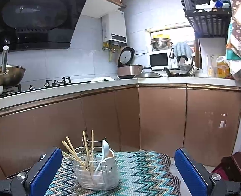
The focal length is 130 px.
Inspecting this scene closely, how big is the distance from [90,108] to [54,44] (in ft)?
2.532

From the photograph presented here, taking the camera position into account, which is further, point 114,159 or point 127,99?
point 127,99

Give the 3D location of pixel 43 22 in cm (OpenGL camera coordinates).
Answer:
(-59.9, 61.3, -79.3)

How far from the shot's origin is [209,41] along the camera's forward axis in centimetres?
113.3

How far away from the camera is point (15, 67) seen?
56.8 cm

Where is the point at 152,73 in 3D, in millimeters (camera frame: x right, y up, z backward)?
(304, 233, -1216)

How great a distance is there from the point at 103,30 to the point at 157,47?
0.711 metres

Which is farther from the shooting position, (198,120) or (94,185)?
(198,120)

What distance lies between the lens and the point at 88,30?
1427 millimetres

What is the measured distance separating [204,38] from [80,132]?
154.8cm

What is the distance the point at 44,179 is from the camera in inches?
2.91

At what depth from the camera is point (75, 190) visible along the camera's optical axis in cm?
35.2

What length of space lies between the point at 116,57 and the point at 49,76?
0.936 metres

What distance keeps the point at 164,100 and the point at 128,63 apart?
3.028 feet

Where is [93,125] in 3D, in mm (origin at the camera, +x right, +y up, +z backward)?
(-176, -176, -833)

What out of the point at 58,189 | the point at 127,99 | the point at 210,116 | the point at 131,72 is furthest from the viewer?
the point at 131,72

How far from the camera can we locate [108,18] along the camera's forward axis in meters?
1.461

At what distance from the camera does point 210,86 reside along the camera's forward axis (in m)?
0.794

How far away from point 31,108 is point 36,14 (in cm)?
71.9

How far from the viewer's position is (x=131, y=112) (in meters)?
1.144

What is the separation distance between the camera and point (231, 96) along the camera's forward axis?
689mm

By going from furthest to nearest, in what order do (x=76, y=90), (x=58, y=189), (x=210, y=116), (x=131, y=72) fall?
(x=131, y=72), (x=210, y=116), (x=76, y=90), (x=58, y=189)

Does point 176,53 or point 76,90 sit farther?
point 176,53
